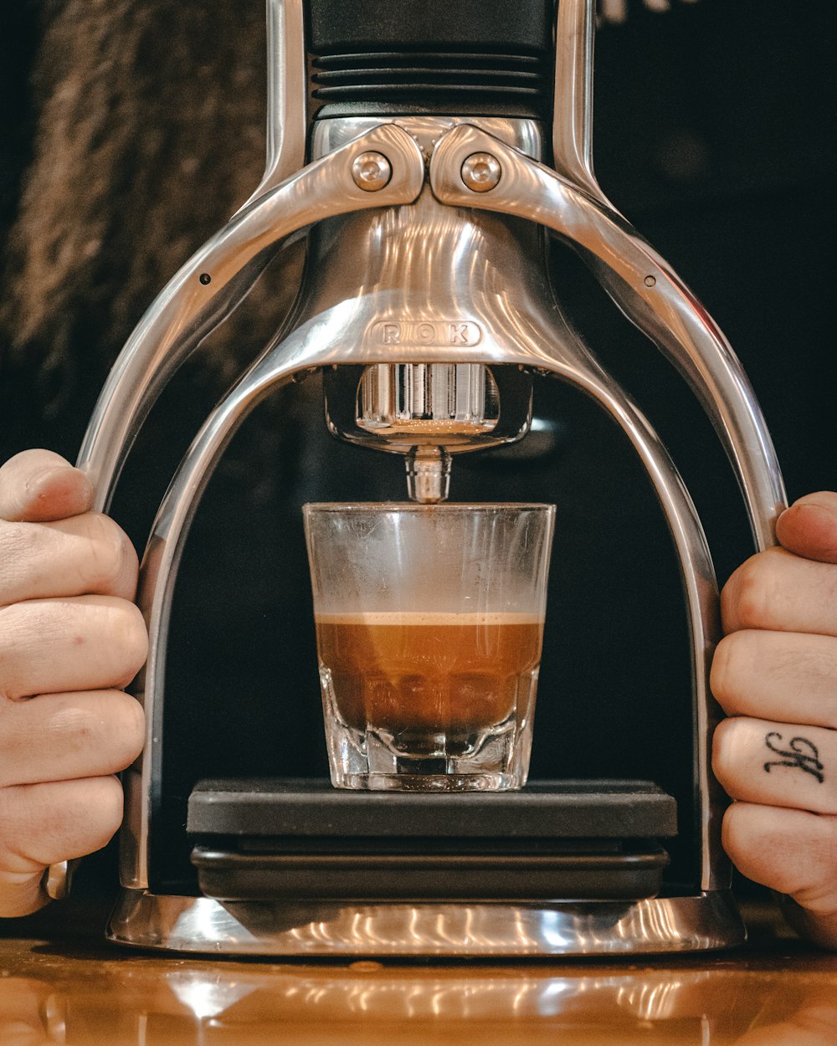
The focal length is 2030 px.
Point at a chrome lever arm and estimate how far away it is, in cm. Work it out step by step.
Position in the image: (218, 299)
Edge pixels: (49, 895), (388, 124)
Apparent size = sqrt((388 - 49)^2 + (895 - 124)^2) = 842 px
True size: about 25.2 cm
Depth = focal length * true size / apparent size = 2030 * 25.2 / 842 = 60.8 cm
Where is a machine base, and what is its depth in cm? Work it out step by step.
Position in the image: (426, 927)
Edge pixels: (112, 927), (740, 927)
Apparent size = 740 - 112 = 628 px
True size: about 17.9 cm
Depth = focal length * true size / apparent size = 2030 * 17.9 / 628 = 57.9 cm
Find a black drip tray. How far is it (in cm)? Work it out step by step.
Position in the image: (431, 841)
Edge pixels: (197, 841), (674, 833)
Apparent size = sqrt((674 - 197)^2 + (841 - 833)^2) = 477 px
True size: about 13.5 cm
Depth = focal length * true size / apparent size = 2030 * 13.5 / 477 = 57.5 cm
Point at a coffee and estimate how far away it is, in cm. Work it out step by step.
Position in the image: (429, 669)
Edge pixels: (322, 669), (536, 669)
Apparent size = 536 - 322 = 214 px
True size: about 6.3 cm
Depth = focal length * true size / apparent size = 2030 * 6.3 / 214 = 59.8 cm
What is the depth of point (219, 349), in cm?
73.7
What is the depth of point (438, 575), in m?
0.60
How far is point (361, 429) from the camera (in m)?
0.61
